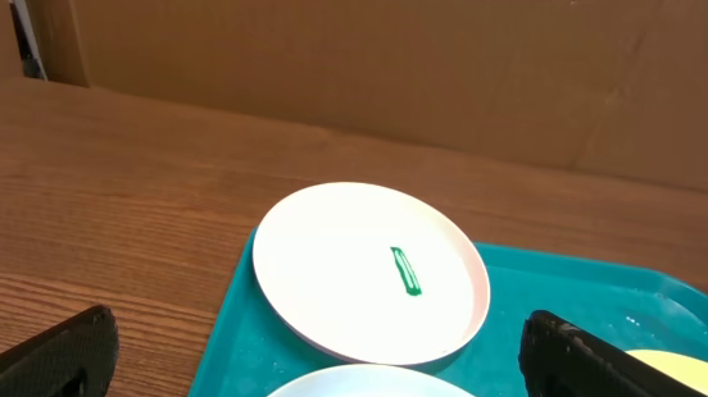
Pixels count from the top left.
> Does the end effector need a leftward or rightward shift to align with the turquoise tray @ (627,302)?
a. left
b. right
b
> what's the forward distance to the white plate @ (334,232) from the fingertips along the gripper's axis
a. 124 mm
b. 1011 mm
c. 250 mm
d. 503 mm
c
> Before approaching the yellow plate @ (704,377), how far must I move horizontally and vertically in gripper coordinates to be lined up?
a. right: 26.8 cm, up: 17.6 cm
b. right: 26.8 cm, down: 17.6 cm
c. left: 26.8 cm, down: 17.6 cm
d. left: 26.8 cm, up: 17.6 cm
b
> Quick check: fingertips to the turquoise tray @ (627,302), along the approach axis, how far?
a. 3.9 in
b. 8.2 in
b
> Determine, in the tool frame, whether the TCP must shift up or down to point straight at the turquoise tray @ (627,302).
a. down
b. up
a
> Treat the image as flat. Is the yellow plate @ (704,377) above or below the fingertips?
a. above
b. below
b
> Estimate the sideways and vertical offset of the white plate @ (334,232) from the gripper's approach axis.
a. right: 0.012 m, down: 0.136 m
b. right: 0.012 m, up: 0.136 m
a
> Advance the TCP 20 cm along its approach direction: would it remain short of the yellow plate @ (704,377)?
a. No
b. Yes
a
